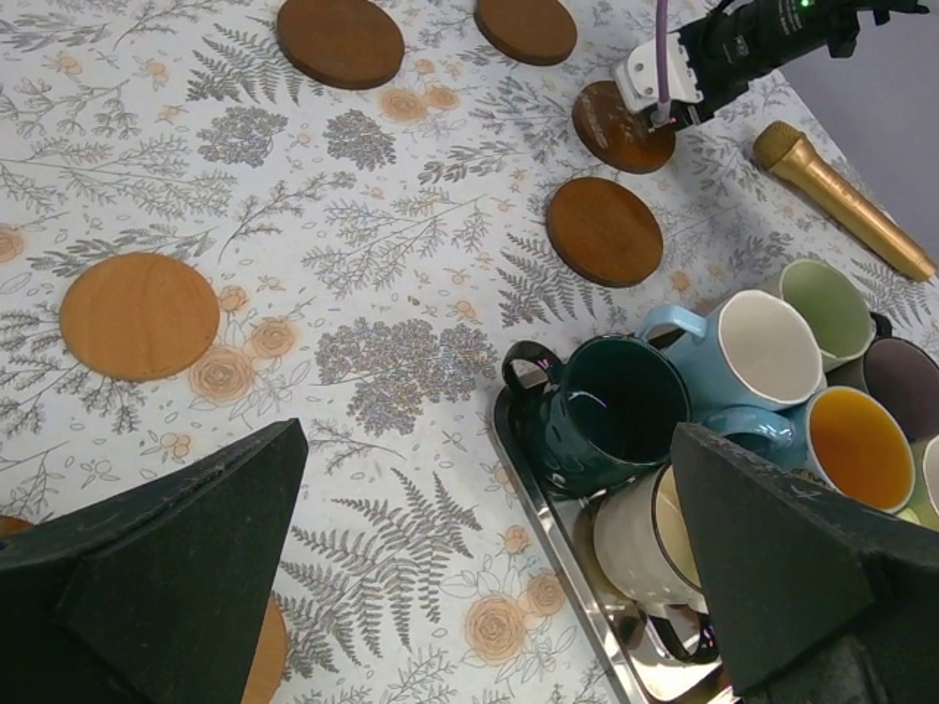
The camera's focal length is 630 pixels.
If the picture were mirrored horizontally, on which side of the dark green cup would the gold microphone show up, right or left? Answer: left
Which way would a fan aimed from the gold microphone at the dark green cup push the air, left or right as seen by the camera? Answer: left
